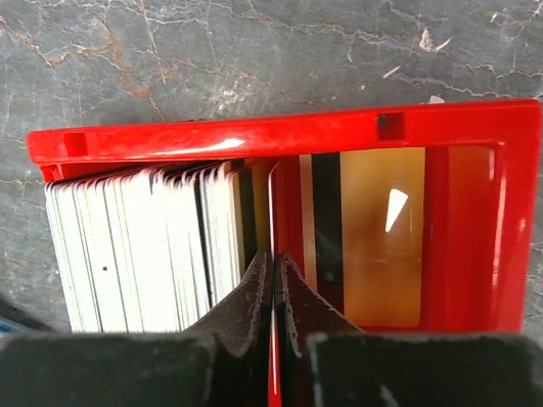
So how far away from us is the point at (253, 41) in this picture (meters)? No need to be exact. Answer in a sentence. Answer: The point at (253, 41) is at a depth of 0.18 m.
I want to know how far the point at (502, 195) is from the camera. I need it in meters. No need to be exact. Answer in a sentence. Answer: The point at (502, 195) appears at a camera distance of 0.10 m.
what depth is the point at (136, 397) at
I need it in meters. No need to be exact. Answer in a sentence. Answer: The estimated depth of the point at (136, 397) from the camera is 0.03 m.
